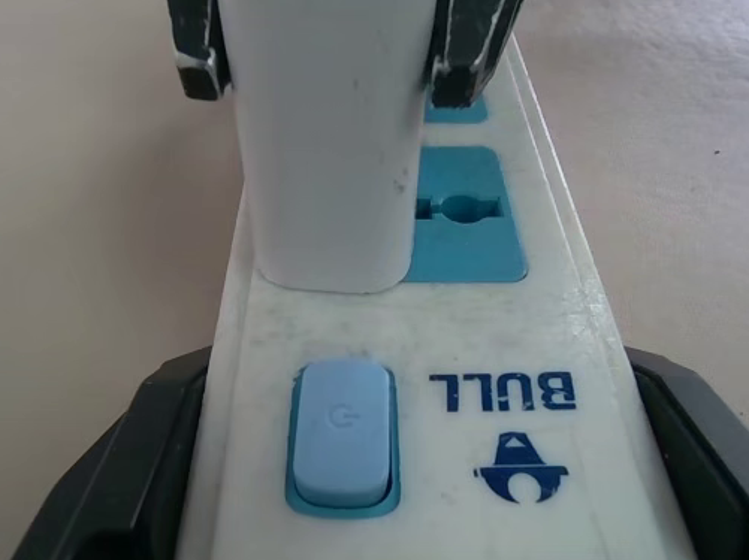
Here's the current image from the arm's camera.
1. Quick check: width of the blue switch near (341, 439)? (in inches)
Maybe 0.5 inches.
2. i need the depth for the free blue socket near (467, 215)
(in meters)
0.103 meters, roughly.
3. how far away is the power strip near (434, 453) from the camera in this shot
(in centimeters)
7.1 centimeters or so.
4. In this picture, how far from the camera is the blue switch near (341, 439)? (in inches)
Approximately 2.7 inches.
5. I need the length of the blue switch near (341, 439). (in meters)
Maybe 0.019 meters.
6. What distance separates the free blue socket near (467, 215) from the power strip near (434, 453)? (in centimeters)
I get 4.8 centimeters.
